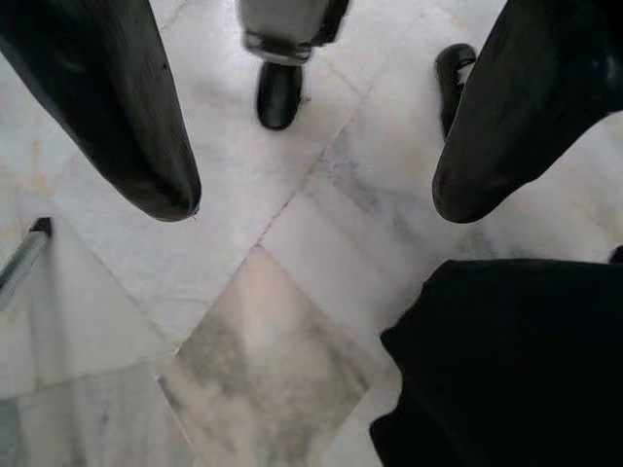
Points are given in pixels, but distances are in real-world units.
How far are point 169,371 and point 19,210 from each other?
34.9 cm

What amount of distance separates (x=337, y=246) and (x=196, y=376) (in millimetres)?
320

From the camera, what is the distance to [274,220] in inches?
24.77

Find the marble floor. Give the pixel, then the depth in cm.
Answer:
(263, 321), 64.2 cm

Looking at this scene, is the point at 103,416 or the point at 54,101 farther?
the point at 103,416

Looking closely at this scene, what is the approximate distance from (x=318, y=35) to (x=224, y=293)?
0.44m

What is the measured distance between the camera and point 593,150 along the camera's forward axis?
0.64 m

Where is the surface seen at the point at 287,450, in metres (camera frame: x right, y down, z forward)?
(-0.037, 0.370, 0.663)

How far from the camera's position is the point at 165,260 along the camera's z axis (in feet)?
2.06

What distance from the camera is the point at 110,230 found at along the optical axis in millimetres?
618

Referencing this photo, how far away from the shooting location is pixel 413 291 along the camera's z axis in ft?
2.12

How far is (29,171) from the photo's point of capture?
605mm

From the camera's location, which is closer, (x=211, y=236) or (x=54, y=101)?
(x=54, y=101)

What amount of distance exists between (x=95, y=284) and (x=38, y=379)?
18.8 centimetres

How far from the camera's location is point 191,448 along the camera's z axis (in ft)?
2.15

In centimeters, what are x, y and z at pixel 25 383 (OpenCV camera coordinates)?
(-46.6, 24.2, 63.1)

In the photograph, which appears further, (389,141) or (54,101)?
(389,141)

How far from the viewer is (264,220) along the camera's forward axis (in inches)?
24.74
